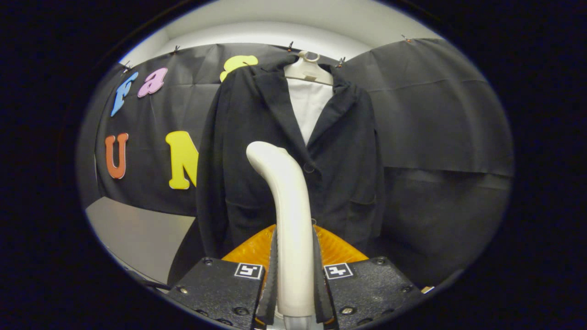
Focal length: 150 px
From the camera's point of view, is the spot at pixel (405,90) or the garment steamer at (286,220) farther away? the spot at pixel (405,90)
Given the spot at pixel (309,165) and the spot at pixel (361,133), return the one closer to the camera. the spot at pixel (309,165)
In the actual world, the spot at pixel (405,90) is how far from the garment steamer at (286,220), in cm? 65.2 cm
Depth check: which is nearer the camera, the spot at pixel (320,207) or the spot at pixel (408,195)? the spot at pixel (320,207)
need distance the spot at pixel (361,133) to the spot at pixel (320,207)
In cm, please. 20.5 cm
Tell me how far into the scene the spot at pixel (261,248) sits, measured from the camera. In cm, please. 8.9 cm
